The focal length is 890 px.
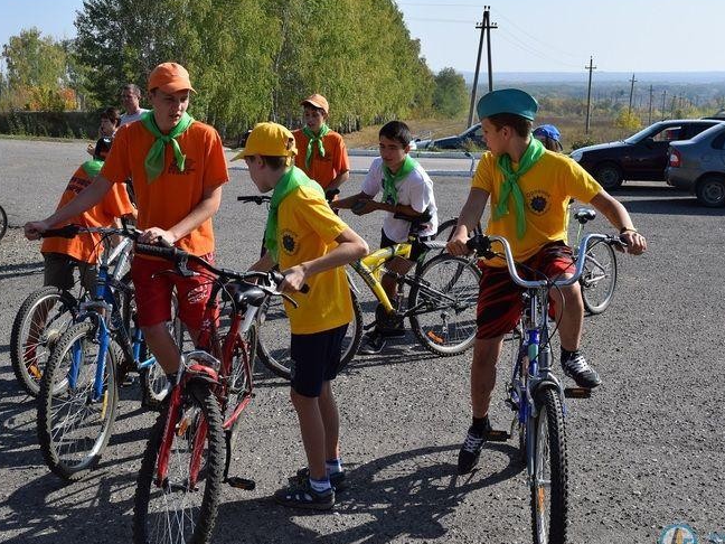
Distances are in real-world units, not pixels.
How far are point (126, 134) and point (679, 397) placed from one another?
13.4 feet

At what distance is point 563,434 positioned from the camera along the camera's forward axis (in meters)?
3.84

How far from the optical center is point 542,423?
4.03 metres

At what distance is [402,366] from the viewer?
6910mm

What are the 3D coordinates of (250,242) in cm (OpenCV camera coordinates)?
(-155, -41, 1219)

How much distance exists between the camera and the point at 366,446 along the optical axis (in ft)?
17.5

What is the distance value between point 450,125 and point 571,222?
59.7m

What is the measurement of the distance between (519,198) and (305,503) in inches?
74.9

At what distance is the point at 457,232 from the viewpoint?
451 cm

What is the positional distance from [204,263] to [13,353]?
2.40 m

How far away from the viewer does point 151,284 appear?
4705 millimetres

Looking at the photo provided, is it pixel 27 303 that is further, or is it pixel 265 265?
pixel 27 303

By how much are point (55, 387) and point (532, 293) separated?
8.13ft

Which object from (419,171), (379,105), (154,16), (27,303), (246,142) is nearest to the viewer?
(246,142)

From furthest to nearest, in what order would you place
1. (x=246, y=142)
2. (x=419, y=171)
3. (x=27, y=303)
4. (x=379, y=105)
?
1. (x=379, y=105)
2. (x=419, y=171)
3. (x=27, y=303)
4. (x=246, y=142)

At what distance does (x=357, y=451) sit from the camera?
524cm

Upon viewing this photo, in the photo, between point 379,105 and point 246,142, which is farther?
point 379,105

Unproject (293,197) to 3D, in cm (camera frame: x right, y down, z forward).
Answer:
(-32, -34, 410)

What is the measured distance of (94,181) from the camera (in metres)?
5.04

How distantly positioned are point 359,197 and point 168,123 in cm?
257

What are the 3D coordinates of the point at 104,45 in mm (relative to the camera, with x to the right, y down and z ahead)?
(-15354, -13495, 52447)

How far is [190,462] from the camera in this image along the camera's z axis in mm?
3842
